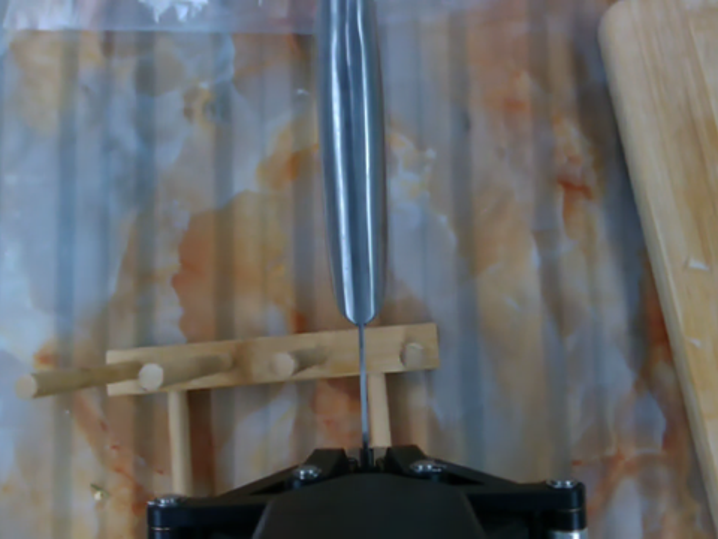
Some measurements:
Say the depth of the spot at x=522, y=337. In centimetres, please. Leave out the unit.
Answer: 32.3
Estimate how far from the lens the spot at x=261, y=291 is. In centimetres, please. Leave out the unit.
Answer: 33.4
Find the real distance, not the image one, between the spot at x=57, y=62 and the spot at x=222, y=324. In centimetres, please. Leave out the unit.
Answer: 16.2
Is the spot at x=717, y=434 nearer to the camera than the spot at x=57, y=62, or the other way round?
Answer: spot at x=717, y=434
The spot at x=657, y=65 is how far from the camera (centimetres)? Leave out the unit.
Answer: 31.5
